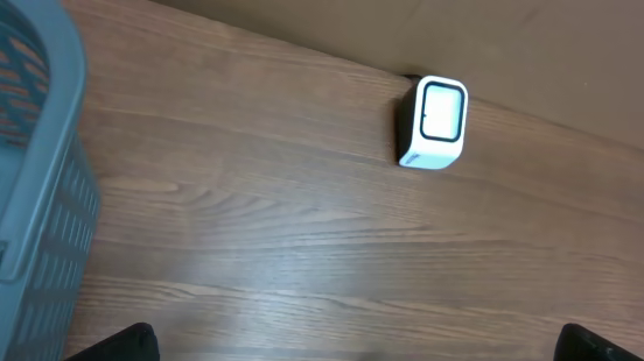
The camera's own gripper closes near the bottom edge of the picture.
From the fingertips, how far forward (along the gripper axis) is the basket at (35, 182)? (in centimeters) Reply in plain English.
Along where the gripper points, the separation between its tips and the basket at (35, 182) is 11.6 centimeters.
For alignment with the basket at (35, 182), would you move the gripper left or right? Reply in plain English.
Horizontally, the basket at (35, 182) is offset from the gripper to the left.
